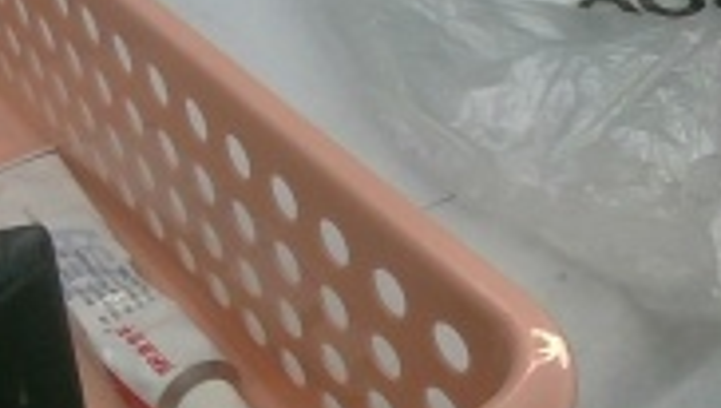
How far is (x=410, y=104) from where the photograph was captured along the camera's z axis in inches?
11.70

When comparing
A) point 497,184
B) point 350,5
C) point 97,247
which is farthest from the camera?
point 350,5

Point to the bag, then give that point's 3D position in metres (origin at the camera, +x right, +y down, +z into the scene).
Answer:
(647, 89), at (0.103, -0.041, 0.305)

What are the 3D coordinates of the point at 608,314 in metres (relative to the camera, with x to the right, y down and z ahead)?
(0.067, 0.030, 0.226)

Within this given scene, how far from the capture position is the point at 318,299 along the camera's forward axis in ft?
0.538

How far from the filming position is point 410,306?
13.8cm

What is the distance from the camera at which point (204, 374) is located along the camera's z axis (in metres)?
0.191

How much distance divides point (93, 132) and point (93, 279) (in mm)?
40

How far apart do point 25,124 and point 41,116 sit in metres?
0.020

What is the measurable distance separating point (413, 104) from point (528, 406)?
0.653 ft

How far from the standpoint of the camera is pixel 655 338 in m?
0.219

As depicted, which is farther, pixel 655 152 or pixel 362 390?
pixel 655 152

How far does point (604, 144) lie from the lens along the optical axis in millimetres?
281

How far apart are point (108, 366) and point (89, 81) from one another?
0.070m

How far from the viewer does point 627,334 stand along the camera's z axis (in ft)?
0.724

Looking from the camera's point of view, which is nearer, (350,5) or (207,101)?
(207,101)

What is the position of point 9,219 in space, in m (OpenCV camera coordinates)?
(-0.092, 0.005, 0.241)

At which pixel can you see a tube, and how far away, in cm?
(120, 326), 20.3 cm

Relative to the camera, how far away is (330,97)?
299 mm
